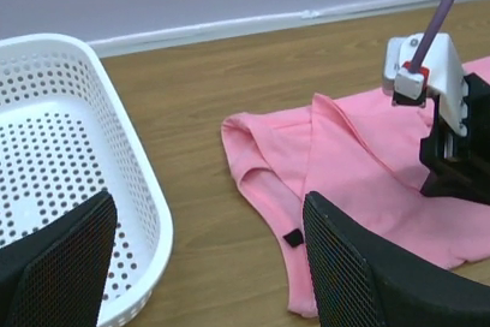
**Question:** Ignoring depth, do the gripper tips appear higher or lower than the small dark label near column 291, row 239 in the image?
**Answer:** Higher.

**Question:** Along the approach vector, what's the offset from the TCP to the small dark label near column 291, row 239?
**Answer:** 0.130 m.

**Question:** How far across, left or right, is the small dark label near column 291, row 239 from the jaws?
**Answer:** Right by 0.068 m.

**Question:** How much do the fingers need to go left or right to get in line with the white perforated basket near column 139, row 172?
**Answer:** Left by 0.069 m.

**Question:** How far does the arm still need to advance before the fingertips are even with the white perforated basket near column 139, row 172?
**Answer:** 0.157 m.

